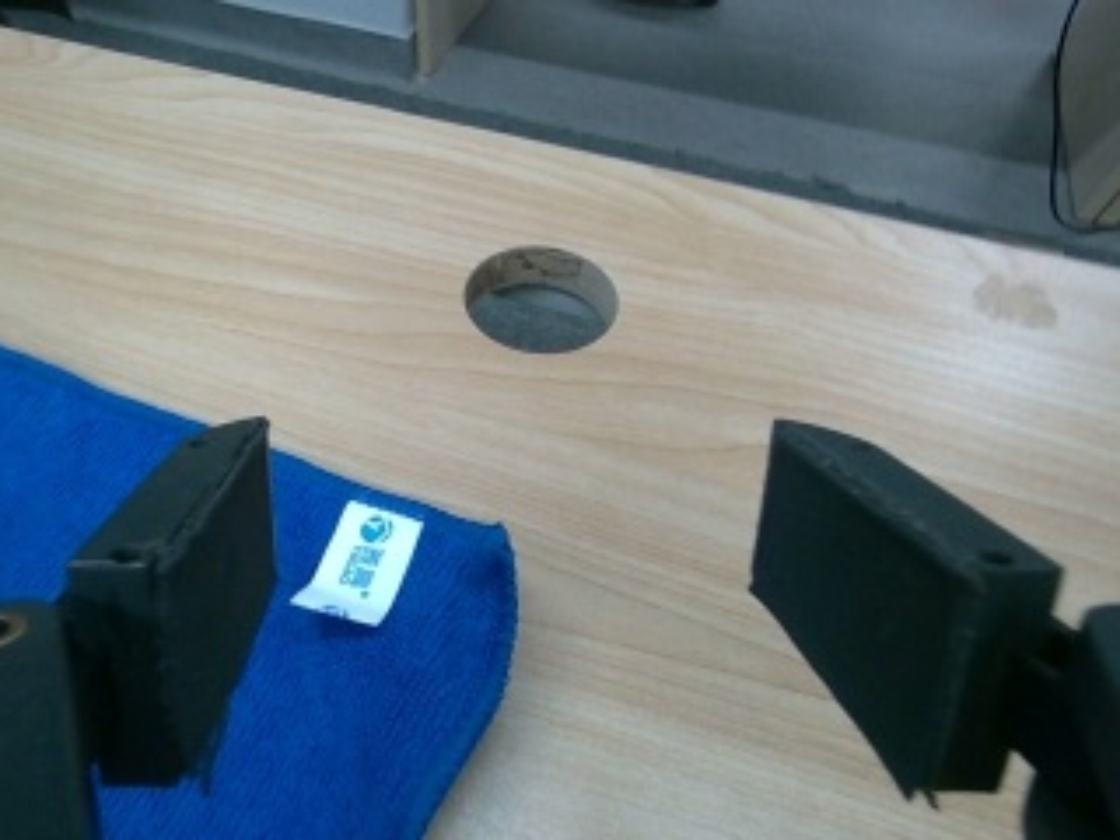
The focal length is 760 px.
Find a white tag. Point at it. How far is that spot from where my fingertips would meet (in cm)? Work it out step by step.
Where the fingertips would meet: pixel (510, 463), depth ≈ 11.2 cm
White tag: pixel (351, 589), depth ≈ 18.3 cm
Ahead = object depth - fingertip depth = 18.3 - 11.2 = 7.1 cm
Right of the fingertips ≈ -3.2 cm
Down from the fingertips ≈ 3.4 cm
Distance = sqrt(ahead^2 + right^2 + down^2) = sqrt(7.1^2 + (-3.2)^2 + 3.4^2) = 8.5 cm
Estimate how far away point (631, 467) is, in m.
0.209
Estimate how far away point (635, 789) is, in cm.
16.0
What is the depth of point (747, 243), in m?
0.266
